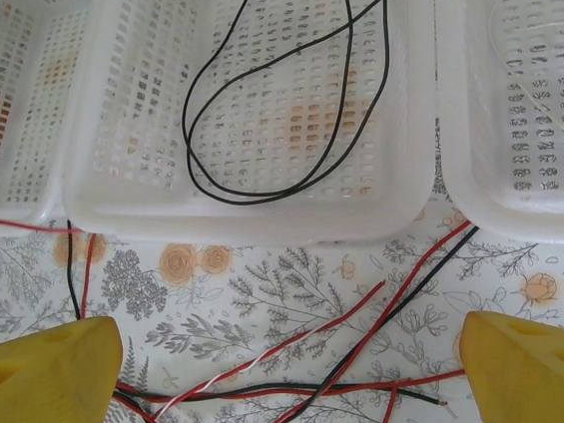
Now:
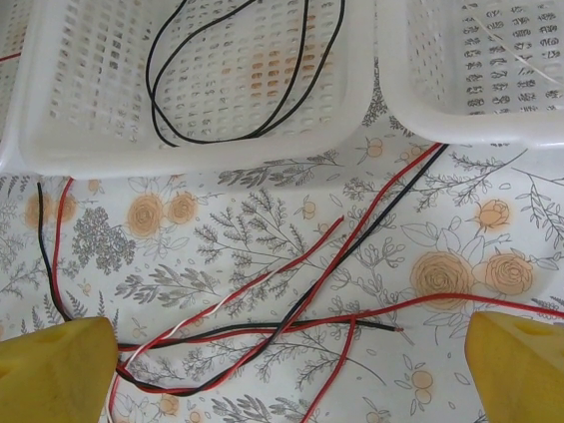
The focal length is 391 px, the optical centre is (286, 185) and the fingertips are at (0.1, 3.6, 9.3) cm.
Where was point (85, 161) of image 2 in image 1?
[129, 221]
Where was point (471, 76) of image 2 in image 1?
[516, 144]
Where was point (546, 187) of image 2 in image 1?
out of view
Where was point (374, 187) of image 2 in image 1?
[416, 250]
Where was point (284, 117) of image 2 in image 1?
[324, 174]
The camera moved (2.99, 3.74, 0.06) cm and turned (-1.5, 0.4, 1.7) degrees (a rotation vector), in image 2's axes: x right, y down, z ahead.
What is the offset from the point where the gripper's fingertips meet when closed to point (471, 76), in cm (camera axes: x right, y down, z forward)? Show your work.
In image 1: (516, 144)
Lens distortion: small
With the camera's turn undone = (516, 144) rotated by (1.5, -0.4, -1.7) degrees = (512, 127)
Shift in y = 127 - 76 = 51 px
Pixels from centre = 127 - 185 = -58 px
Depth = (focal length * move down - pixels from centre * move ahead) / shift = (391 * 3.74 - (-58) * 0.06) / 51 = (1462.34 - (-3.48)) / 51 = 1465.82 / 51 = 28.7 cm
Right of the camera ~ 13.7 cm
Down from the camera ~ -8.1 cm
Offset = (right, down, depth) - fingertips = (13.7, -8.1, 28.7) - (0.1, 3.6, 9.3) = (13.6, -11.7, 19.4) cm
Would the fingertips close on that exact spot? no
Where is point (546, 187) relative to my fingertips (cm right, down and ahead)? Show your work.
In image 1: out of view, so can't triangulate
Depth by eye ~ 25.0 cm
Right of the camera ~ 16.9 cm
Down from the camera ~ 0.1 cm
Offset = (right, down, depth) - fingertips = (16.9, 0.1, 25.0) - (0.1, 3.6, 9.3) = (16.8, -3.5, 15.7) cm
Would the fingertips close on that exact spot? no
